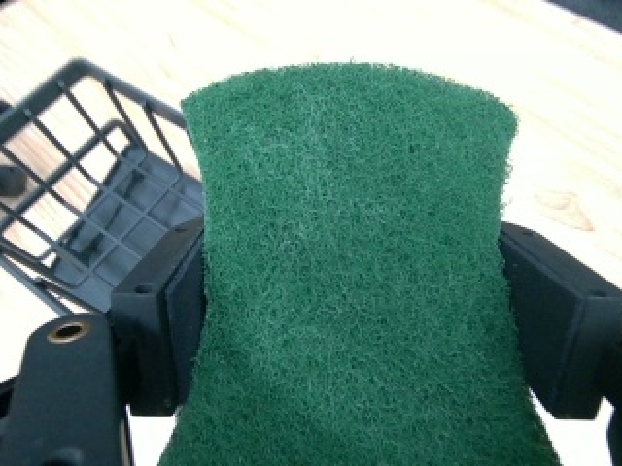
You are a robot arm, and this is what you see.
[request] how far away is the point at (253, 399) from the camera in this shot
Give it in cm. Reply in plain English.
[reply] In this image, the depth of the point at (253, 399) is roughly 7.6 cm.
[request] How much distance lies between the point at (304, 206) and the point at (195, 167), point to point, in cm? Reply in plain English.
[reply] The actual distance between the point at (304, 206) and the point at (195, 167) is close to 22.8 cm.
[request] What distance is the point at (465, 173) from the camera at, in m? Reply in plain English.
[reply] Relative to the camera, the point at (465, 173) sits at a depth of 0.084 m.
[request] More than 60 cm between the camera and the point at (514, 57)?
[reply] No.
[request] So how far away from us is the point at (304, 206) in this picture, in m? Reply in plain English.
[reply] Looking through the camera, the point at (304, 206) is about 0.081 m away.
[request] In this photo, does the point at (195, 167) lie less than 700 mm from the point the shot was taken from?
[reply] Yes.
